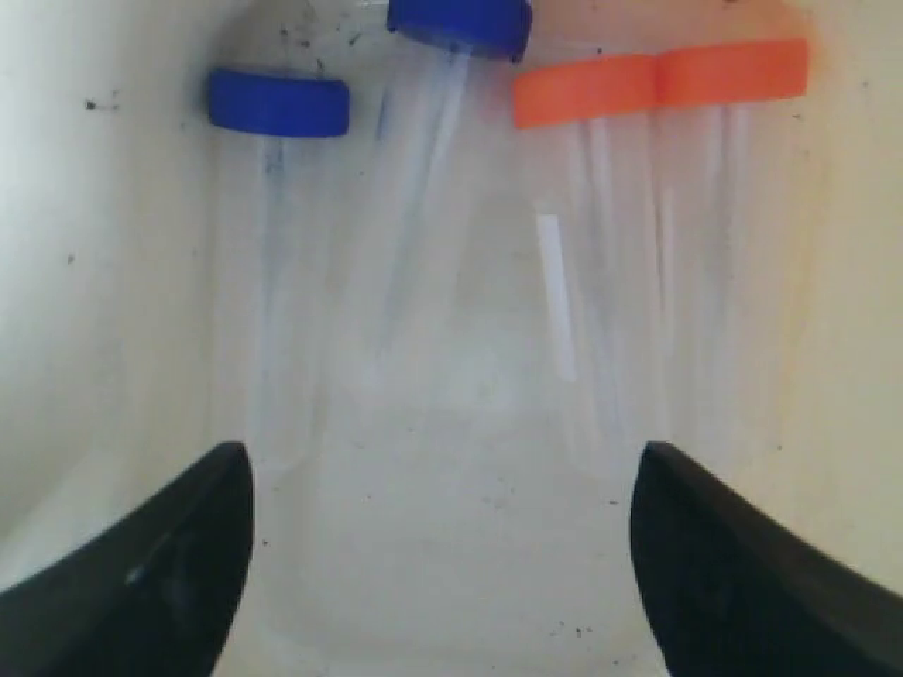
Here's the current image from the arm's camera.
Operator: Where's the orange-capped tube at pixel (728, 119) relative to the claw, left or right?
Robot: right
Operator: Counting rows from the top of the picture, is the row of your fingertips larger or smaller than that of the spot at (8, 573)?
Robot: smaller
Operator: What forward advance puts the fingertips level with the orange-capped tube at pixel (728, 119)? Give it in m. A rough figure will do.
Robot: about 0.09m
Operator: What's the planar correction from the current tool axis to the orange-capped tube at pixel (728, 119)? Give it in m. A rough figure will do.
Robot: 0.08m to the right, 0.05m up
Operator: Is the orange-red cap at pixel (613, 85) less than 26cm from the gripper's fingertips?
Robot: yes
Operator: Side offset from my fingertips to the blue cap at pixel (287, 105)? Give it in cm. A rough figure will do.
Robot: 4cm to the left
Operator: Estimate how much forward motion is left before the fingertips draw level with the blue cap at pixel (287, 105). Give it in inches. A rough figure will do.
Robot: about 3in
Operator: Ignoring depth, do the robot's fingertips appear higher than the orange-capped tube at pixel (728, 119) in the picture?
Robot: no
